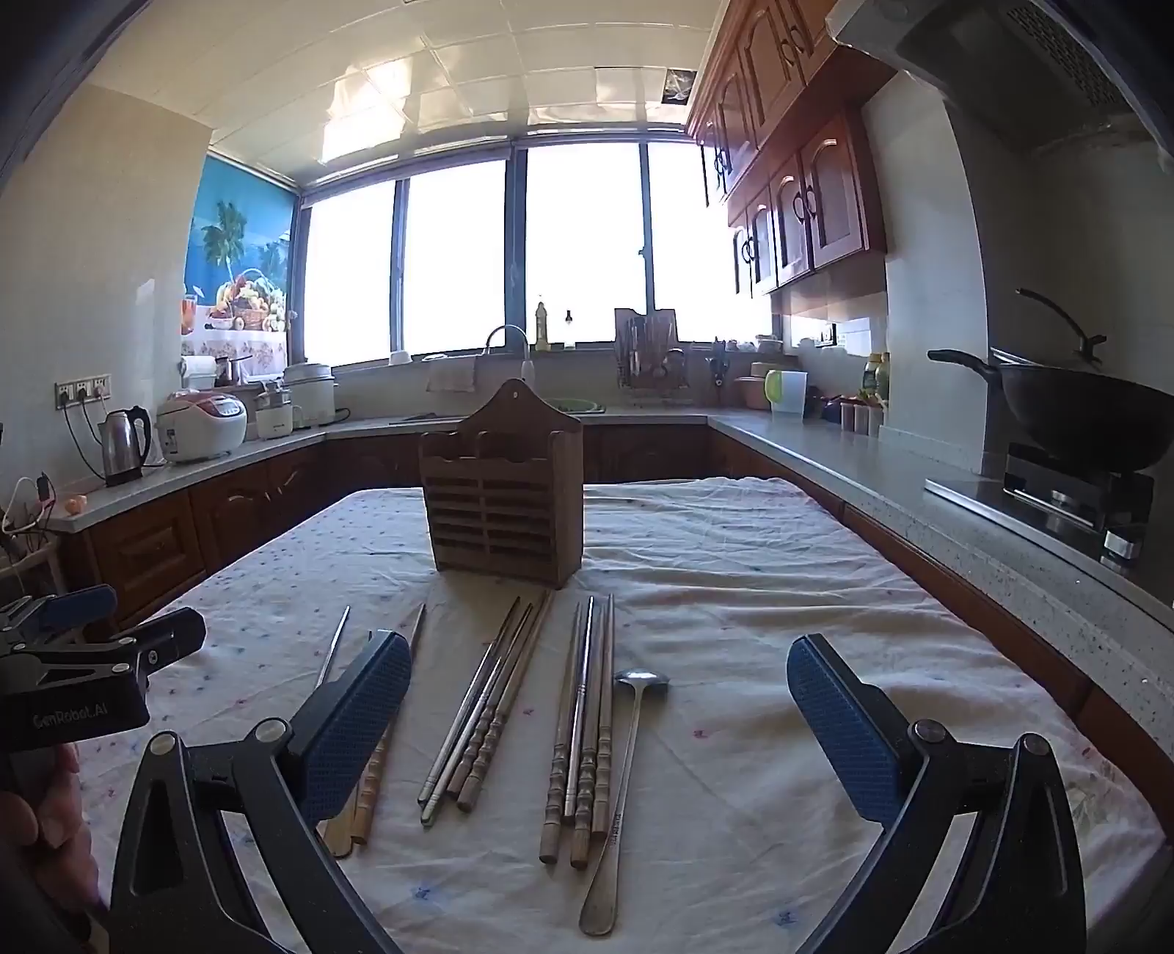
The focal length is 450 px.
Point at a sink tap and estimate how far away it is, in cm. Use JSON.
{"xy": [527, 365], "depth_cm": 182.8}
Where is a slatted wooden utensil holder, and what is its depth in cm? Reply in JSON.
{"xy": [503, 481], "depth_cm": 38.9}
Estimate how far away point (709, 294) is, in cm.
200.9
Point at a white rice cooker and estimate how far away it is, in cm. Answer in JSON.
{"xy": [312, 385], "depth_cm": 170.1}
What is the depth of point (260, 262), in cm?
162.4
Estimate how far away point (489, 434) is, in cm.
39.9
